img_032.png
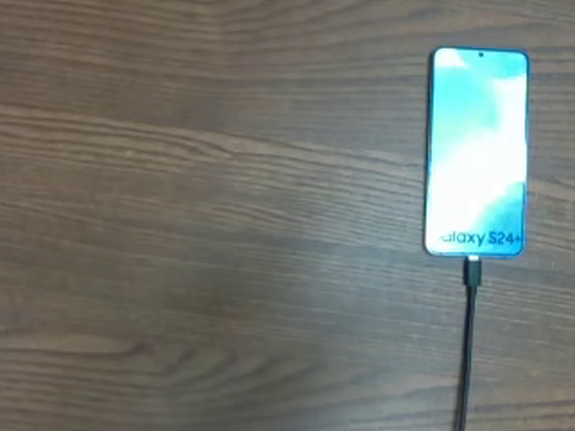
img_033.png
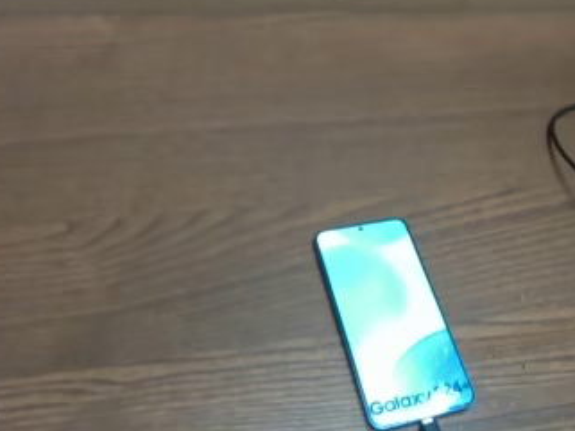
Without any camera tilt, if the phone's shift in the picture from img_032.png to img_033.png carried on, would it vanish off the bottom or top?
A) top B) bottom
B) bottom
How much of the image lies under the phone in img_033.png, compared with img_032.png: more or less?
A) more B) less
B) less
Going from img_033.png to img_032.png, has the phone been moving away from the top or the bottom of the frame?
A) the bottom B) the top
A) the bottom
